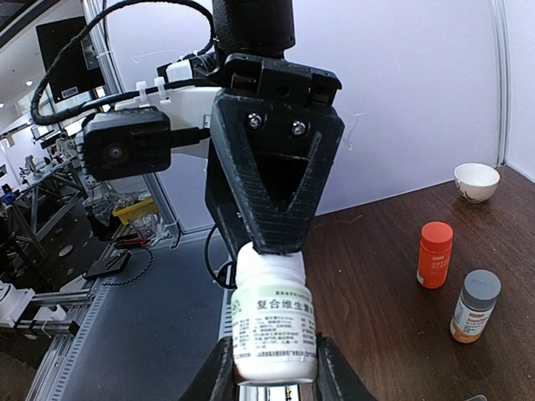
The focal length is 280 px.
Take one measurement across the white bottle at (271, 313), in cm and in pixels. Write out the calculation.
Physical span ≈ 2.6 cm
Edges: (232, 315), (313, 312)
Span in the image = sqrt((313 - 232)^2 + (315 - 312)^2) = 81 px
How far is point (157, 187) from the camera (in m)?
0.699
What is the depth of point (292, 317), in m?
0.081
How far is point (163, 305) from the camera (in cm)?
54.0
